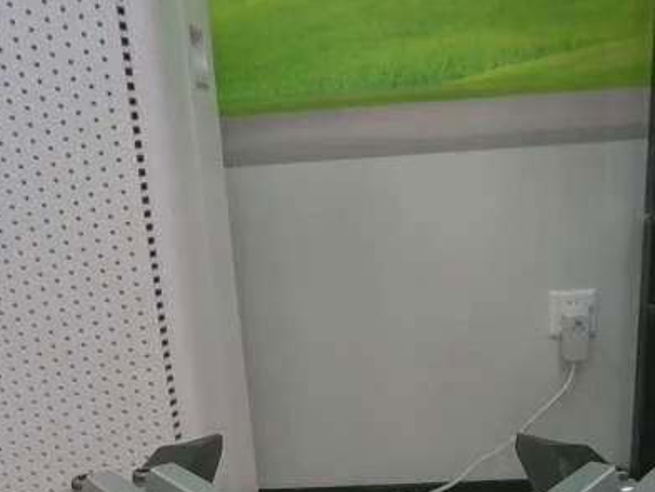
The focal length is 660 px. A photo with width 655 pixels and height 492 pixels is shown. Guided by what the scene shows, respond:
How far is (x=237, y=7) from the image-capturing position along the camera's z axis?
3.544 feet

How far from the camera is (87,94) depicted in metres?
0.64

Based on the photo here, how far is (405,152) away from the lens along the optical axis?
111.3 centimetres

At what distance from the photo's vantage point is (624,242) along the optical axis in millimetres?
1124

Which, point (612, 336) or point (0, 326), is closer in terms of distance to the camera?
point (0, 326)

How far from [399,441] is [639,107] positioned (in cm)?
71.8

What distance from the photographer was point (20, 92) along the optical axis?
0.65m

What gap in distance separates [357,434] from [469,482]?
237 millimetres

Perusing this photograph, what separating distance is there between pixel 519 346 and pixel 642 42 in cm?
54.0

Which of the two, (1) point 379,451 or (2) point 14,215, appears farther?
(1) point 379,451

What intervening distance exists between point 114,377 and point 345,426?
618 millimetres

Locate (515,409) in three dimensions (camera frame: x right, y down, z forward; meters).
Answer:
(0.351, 0.304, 1.193)

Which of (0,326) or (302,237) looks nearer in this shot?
(0,326)

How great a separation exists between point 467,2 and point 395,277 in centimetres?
46.2

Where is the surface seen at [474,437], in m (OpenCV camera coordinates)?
(0.278, 0.362, 1.208)

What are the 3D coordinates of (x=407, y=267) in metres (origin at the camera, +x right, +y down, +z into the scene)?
(0.141, 0.039, 1.153)

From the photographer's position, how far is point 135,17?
2.091ft

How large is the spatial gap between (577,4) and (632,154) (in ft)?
0.85

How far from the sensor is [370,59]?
1086 millimetres

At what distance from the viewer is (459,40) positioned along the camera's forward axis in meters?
1.07

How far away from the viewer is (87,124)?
648 millimetres
